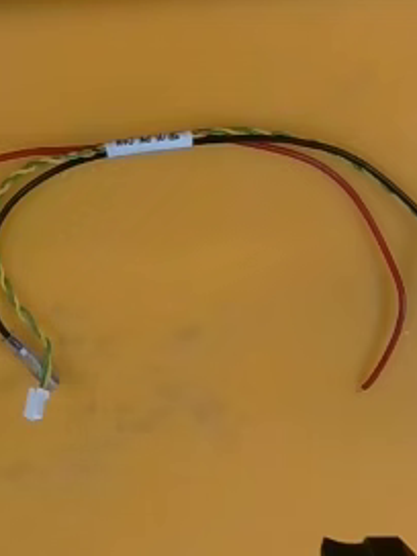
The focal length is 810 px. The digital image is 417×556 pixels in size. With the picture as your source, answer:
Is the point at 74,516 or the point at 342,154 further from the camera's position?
the point at 74,516

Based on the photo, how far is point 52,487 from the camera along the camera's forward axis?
0.271m

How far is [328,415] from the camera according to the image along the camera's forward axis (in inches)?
10.50

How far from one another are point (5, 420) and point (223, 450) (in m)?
0.070

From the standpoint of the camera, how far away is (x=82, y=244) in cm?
23.0

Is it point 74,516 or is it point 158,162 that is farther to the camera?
point 74,516

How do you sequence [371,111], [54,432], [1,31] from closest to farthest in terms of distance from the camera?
[1,31], [371,111], [54,432]

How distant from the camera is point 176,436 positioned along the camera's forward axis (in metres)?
0.265

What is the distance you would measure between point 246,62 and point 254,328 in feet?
0.267

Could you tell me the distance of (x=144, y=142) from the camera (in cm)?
21.5

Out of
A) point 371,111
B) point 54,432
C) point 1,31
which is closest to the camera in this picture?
point 1,31

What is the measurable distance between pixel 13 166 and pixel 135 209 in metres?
0.036

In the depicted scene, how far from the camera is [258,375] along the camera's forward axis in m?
0.257

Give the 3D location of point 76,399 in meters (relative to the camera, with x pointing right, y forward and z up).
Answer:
(-0.041, 0.255, -0.037)

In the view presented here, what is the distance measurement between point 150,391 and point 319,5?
0.415ft

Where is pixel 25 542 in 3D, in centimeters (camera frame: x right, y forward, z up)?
(-6.2, 28.0, -8.9)

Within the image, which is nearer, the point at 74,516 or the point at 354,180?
the point at 354,180

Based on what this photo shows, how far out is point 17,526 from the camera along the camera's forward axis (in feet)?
0.908

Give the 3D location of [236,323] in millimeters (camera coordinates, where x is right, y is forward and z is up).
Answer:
(8, 248, -13)

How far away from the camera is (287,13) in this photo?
20.5cm

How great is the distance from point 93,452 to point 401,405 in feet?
0.325

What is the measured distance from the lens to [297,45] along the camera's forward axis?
8.24 inches

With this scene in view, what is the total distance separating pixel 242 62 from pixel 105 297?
7.9cm
